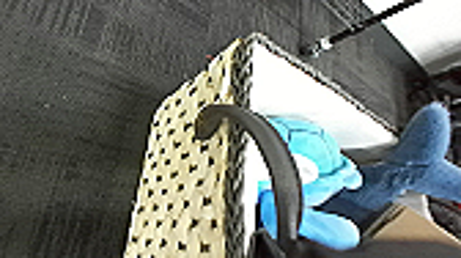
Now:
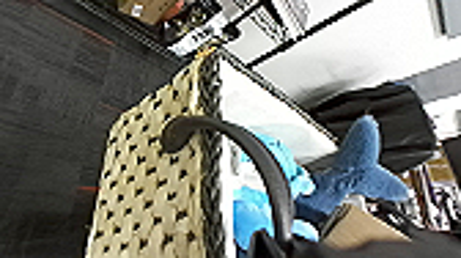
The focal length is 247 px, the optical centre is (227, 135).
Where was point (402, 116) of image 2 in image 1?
out of view
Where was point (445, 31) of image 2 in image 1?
out of view
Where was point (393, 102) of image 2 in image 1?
out of view
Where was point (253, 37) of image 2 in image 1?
hidden
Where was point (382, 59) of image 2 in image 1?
out of view
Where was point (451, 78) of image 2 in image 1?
out of view
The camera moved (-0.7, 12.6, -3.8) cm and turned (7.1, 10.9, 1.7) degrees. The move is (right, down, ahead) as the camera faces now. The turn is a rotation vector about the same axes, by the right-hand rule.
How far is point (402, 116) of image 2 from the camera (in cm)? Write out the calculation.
Same point in image 1: out of view, so can't triangulate
Depth by eye ≈ 138.5 cm
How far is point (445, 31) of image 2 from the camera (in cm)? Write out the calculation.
Same point in image 1: out of view, so can't triangulate
Depth by eye ≈ 139.2 cm
